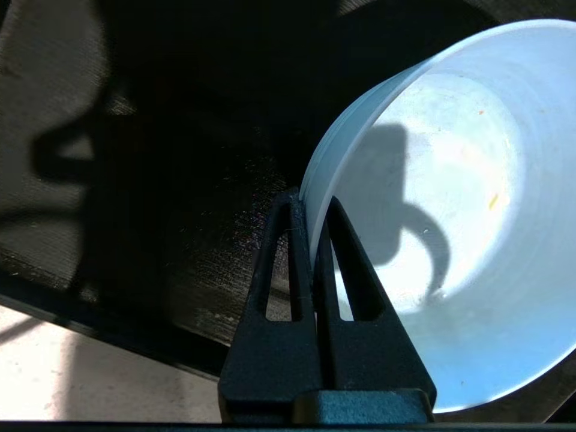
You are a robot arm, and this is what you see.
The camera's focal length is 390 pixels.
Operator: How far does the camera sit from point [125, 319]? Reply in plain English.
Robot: 17.4 cm or so.
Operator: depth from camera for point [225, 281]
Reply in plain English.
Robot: That's 18.3 cm.
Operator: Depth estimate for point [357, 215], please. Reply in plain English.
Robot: I'd estimate 17.2 cm.
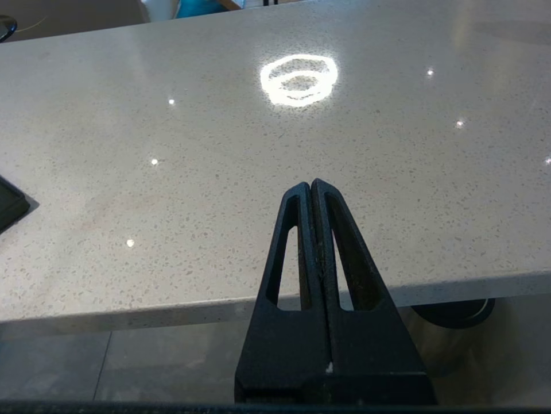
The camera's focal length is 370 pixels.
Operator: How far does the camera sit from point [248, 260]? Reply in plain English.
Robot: 32.6 cm or so.
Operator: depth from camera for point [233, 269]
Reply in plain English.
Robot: That's 32.1 cm.
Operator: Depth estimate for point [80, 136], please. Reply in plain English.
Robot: I'd estimate 48.6 cm.
